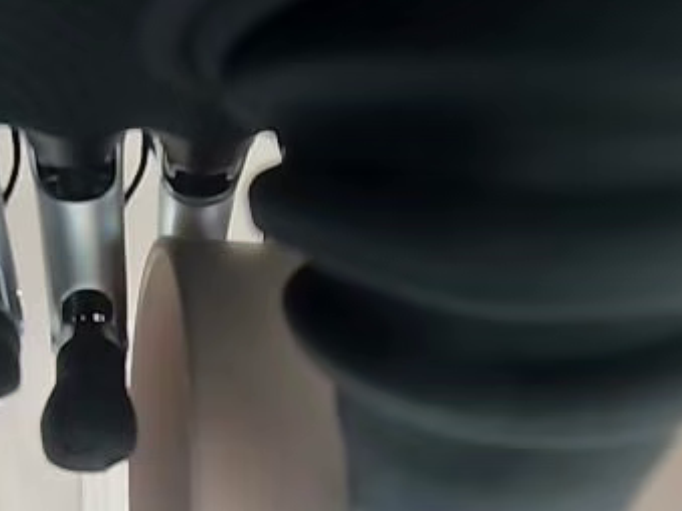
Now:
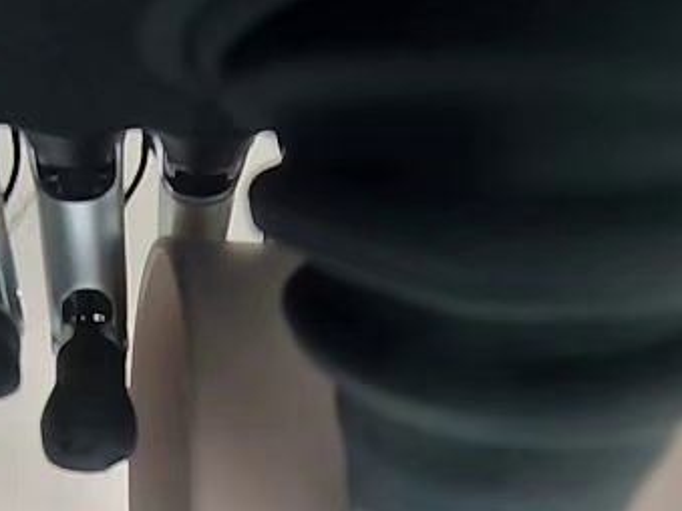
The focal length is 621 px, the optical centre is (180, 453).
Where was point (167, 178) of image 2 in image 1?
on the gripper
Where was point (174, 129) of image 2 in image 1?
on the gripper
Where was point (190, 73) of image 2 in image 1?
on the gripper
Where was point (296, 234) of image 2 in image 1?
on the gripper
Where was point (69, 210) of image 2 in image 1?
on the gripper
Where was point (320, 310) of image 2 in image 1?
on the gripper
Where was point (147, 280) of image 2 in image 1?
on the gripper
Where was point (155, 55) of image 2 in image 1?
on the gripper
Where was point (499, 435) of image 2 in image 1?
on the gripper
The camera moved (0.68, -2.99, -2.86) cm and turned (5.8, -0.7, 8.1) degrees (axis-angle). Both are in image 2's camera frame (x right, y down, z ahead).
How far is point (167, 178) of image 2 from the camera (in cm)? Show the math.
In image 1: it moves with the camera, so can't triangulate
Depth ≈ 13.1 cm
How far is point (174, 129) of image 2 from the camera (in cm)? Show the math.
In image 1: it moves with the camera, so can't triangulate
Depth ≈ 8.0 cm
